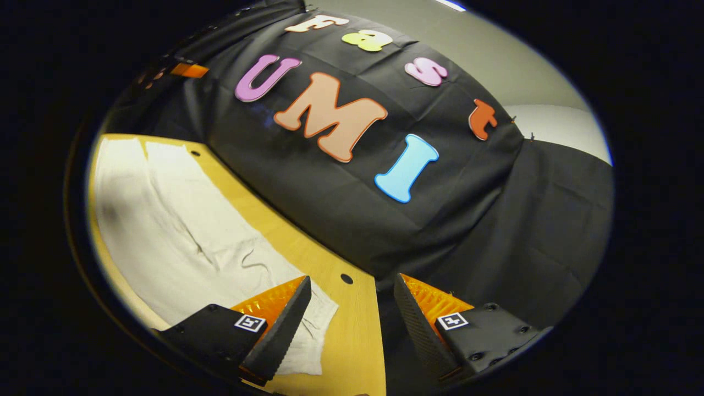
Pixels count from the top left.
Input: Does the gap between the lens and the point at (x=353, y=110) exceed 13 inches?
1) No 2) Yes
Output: 2
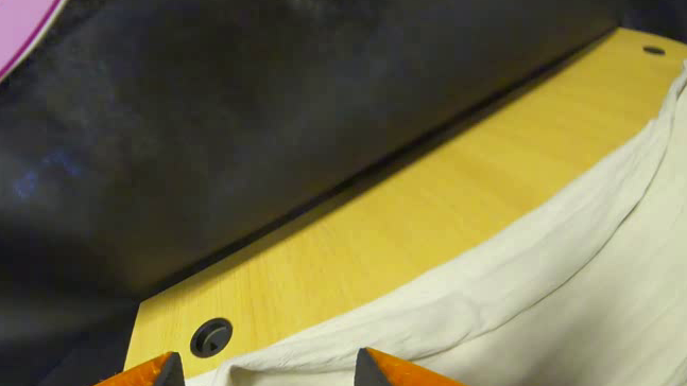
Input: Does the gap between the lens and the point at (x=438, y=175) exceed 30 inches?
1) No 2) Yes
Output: 1
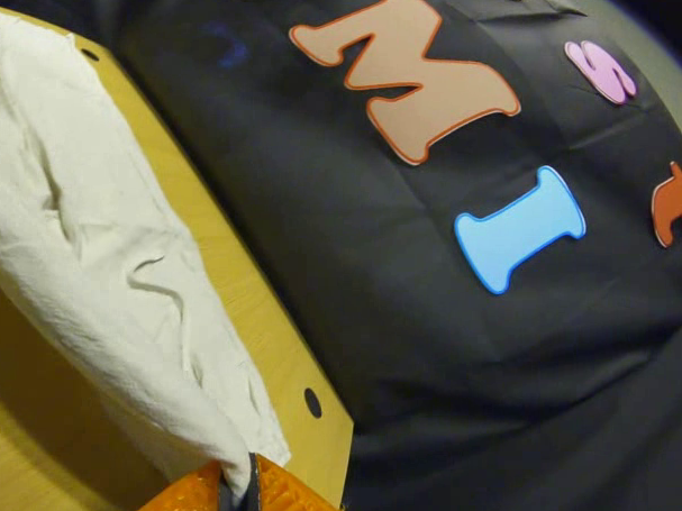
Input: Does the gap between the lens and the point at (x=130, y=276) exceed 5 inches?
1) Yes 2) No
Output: 1
